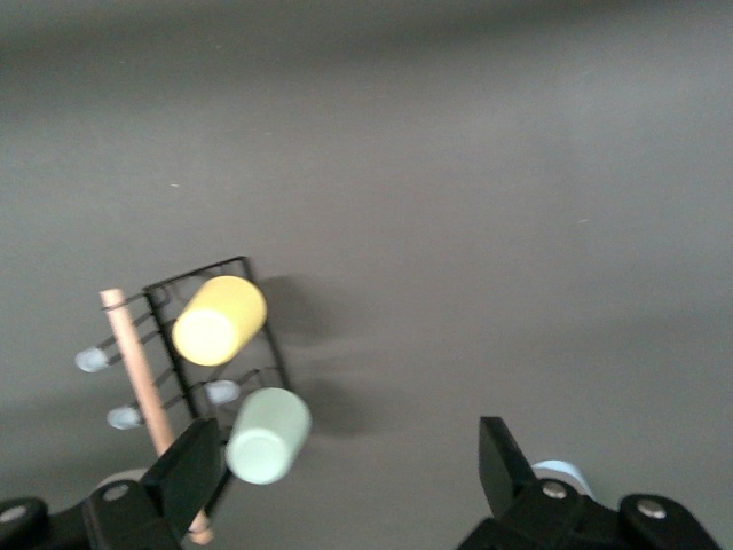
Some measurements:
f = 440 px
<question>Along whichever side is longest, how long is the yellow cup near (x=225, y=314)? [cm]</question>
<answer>about 10.3 cm</answer>
